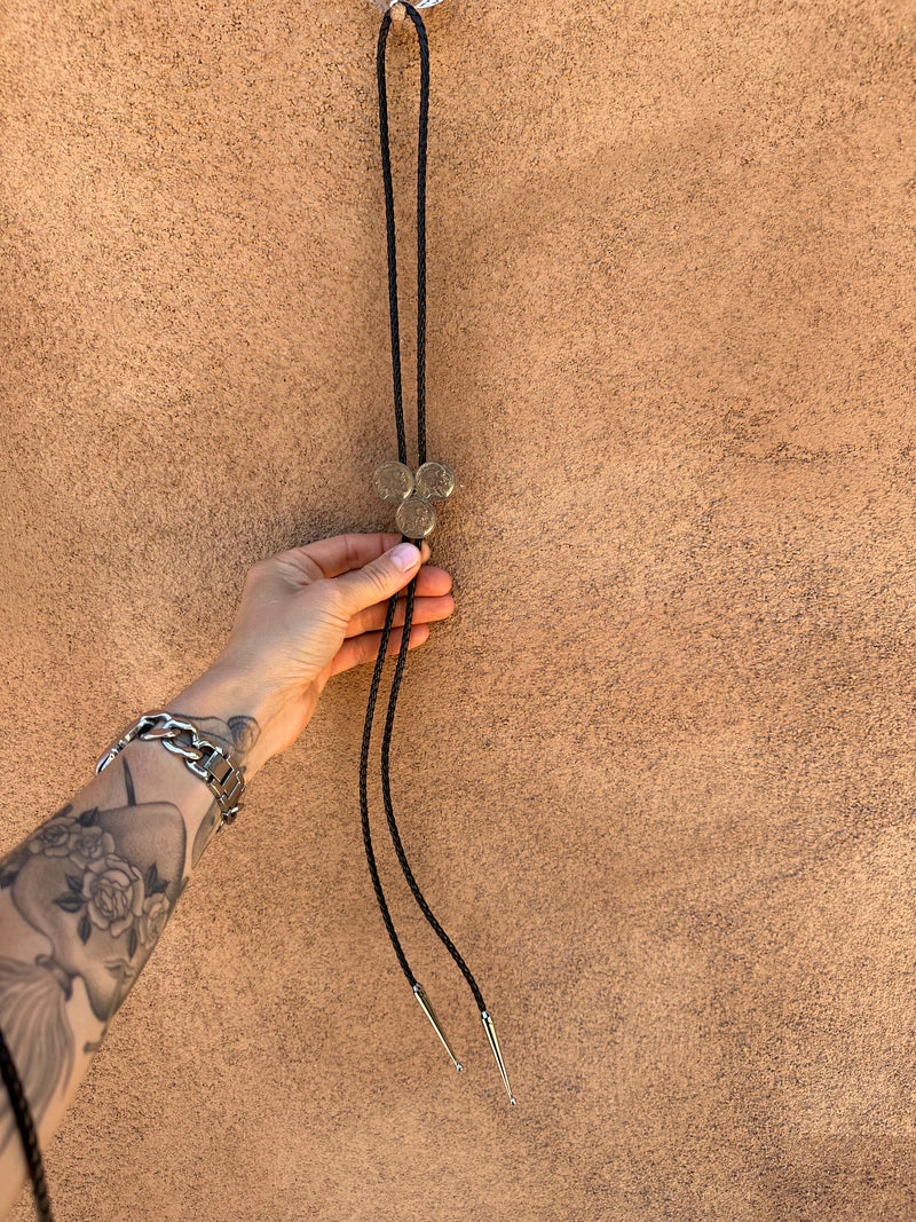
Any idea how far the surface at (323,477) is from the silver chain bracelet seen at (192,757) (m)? Around 0.169 m
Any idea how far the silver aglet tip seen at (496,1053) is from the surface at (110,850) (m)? Around 0.240 m
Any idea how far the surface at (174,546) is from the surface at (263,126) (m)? Around 0.225 m
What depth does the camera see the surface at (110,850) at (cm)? Around 39.3 cm
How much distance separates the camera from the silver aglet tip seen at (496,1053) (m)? Around 0.498 m
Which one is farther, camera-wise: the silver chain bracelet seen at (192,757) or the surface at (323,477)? The surface at (323,477)
